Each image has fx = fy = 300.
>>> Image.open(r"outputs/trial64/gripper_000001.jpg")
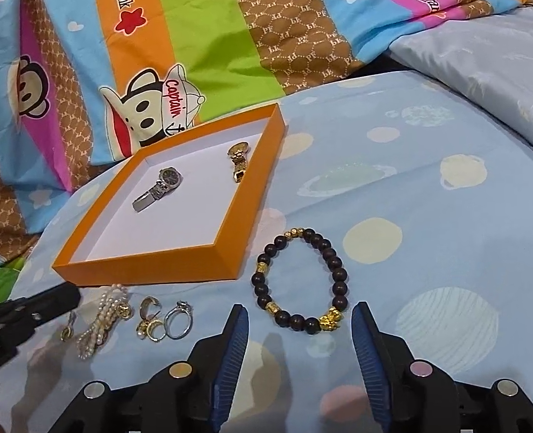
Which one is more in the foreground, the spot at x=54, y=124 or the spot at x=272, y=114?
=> spot at x=272, y=114
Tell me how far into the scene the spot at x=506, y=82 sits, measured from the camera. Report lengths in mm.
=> 189
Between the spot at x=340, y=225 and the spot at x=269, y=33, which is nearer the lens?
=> spot at x=340, y=225
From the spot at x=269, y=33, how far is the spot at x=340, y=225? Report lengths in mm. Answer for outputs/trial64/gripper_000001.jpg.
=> 430
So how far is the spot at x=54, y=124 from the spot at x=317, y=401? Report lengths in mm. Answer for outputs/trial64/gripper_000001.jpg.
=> 792
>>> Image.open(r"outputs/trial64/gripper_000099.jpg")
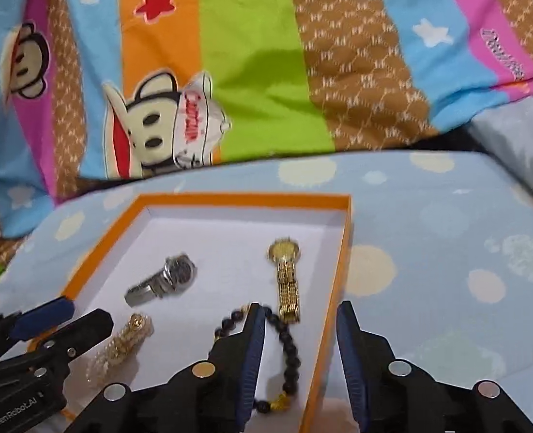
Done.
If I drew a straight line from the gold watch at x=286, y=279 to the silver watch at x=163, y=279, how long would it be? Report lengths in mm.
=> 91
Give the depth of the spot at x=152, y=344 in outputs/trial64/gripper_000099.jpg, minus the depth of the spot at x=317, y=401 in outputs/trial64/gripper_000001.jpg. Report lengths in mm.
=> 71
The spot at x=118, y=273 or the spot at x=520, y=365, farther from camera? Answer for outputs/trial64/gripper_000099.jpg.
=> spot at x=118, y=273
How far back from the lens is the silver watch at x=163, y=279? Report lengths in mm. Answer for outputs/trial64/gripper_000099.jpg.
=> 210
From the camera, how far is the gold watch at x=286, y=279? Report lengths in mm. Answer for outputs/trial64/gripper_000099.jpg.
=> 197
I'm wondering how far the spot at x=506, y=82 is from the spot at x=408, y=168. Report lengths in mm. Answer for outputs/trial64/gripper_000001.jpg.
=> 148
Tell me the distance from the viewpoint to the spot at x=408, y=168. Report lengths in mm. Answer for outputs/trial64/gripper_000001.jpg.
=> 197
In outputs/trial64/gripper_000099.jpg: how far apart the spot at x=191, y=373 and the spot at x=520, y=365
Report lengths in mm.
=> 172
